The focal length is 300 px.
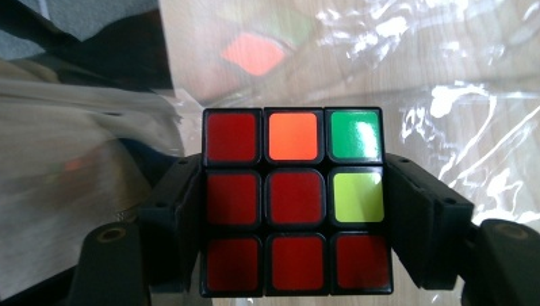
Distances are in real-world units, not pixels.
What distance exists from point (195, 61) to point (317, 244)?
0.171m

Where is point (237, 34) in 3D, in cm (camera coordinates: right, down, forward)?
(-2.3, -8.4, 20.8)

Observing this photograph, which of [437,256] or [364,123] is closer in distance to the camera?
[437,256]

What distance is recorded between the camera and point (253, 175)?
91 mm

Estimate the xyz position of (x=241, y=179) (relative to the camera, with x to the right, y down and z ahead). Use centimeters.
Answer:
(-0.9, 0.8, 9.1)

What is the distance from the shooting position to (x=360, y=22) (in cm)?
20.2

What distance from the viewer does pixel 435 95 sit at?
201mm

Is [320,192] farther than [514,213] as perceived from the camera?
No

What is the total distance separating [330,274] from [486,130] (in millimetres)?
180

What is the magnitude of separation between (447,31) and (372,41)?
0.048 meters

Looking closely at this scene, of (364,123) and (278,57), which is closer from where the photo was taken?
(364,123)

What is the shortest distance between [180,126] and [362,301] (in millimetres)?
193

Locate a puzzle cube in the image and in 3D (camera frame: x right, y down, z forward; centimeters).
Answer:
(297, 201), at (0.8, 1.5, 9.0)

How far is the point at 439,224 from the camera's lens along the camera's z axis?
0.069 metres

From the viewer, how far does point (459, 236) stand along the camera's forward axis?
69 mm

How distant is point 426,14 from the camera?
19.7 cm

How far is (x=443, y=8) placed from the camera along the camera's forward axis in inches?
7.70

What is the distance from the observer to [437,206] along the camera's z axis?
69 millimetres
